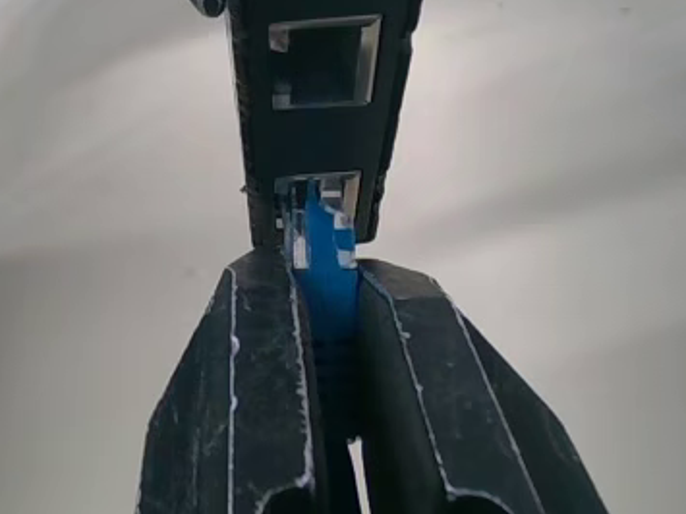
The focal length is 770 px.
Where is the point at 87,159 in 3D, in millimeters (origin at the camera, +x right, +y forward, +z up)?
(-94, 273, 36)

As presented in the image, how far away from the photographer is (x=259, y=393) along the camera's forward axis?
0.213ft

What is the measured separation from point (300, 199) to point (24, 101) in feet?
0.79

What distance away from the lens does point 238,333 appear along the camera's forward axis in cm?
7.1

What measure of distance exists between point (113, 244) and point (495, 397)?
7.96 inches

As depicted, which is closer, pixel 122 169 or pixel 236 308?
pixel 236 308

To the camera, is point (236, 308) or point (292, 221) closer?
point (236, 308)

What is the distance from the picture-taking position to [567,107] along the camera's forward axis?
8.63 inches

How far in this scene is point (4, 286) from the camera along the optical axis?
257mm

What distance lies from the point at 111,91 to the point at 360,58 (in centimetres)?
22.6

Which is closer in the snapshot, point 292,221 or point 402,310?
point 402,310

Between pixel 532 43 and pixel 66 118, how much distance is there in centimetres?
17.5

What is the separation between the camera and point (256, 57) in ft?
0.27

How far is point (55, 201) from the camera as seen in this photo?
268 millimetres

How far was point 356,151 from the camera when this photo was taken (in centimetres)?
9.8

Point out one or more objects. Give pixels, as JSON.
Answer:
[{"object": "blue Ethernet cable", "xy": [323, 248]}]

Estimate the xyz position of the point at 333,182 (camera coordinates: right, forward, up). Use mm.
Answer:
(-1, 102, 10)

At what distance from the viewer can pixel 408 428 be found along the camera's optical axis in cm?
6.8
